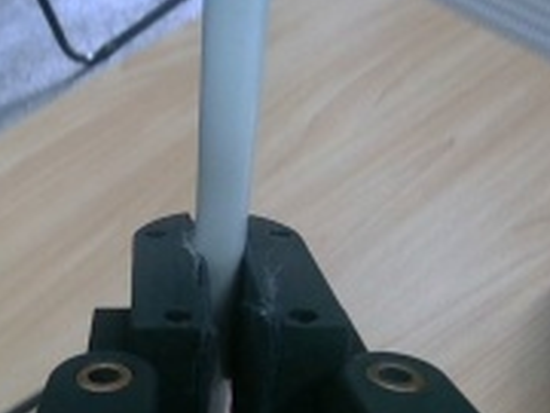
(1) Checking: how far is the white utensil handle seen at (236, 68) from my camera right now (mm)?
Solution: 80
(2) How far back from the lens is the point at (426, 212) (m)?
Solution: 0.347
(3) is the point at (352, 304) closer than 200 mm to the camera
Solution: No
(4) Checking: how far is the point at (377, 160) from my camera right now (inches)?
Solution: 14.5
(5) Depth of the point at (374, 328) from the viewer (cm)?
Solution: 30.7
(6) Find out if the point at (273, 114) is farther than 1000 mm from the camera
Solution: No
